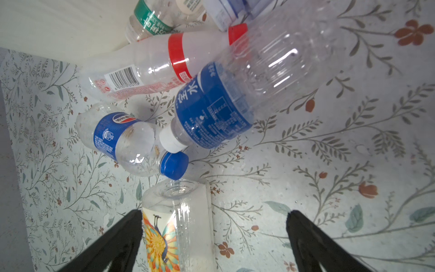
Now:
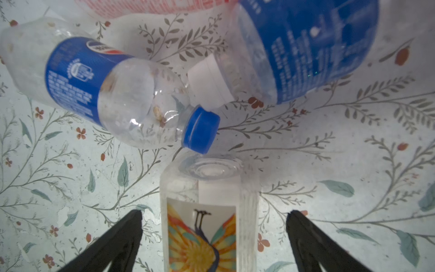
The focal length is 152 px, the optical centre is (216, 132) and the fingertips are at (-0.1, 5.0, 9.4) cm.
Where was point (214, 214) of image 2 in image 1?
[162, 218]
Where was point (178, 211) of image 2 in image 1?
[147, 215]
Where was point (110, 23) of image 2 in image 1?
[129, 98]
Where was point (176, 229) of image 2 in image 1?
[147, 226]
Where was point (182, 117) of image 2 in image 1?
[159, 157]
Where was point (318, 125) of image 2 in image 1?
[257, 158]
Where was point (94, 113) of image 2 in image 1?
[114, 157]
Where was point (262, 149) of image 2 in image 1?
[222, 175]
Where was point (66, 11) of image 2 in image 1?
[105, 100]
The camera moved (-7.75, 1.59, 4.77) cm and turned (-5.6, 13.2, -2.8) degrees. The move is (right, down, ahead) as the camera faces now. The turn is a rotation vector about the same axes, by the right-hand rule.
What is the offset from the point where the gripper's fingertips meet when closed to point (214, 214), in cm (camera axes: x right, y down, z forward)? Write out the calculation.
Match in image 1: (162, 218)
Lens distortion: small
Without the rotation = (162, 218) rotated by (5.6, -13.2, 2.8) degrees = (118, 204)
Disparity in x = 118 - 214 = -96 px
Pixels from centre = 118 - 216 = -98 px
Depth = (focal length * move right - pixels from centre * move ahead) / disparity = (152 * (-7.75) - (-98) * 4.77) / (-96) = (-1178 - (-467.46)) / (-96) = -710.54 / (-96) = 7.4 cm
Right of the camera: about -0.1 cm
Down from the camera: about 3.8 cm
From the fingertips = (right, down, depth) - fingertips = (-0.1, 3.8, 7.4) - (-0.1, 5.0, 9.4) = (0.0, -1.2, -2.0) cm
Between the fingers? no
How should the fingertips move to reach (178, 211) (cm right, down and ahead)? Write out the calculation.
Match in image 1: (147, 215)
Lens distortion: small
Without the rotation = (147, 215) rotated by (5.6, -13.2, 2.8) degrees = (100, 202)
Disparity in x = 100 - 178 = -78 px
Pixels from centre = 100 - 216 = -116 px
Depth = (focal length * move right - pixels from centre * move ahead) / disparity = (152 * (-7.75) - (-116) * 4.77) / (-78) = (-1178 - (-553.32)) / (-78) = -624.68 / (-78) = 8.0 cm
Right of the camera: about -2.0 cm
Down from the camera: about 3.9 cm
From the fingertips = (right, down, depth) - fingertips = (-2.0, 3.9, 8.0) - (-0.1, 5.0, 9.4) = (-1.9, -1.1, -1.4) cm
Between the fingers? maybe
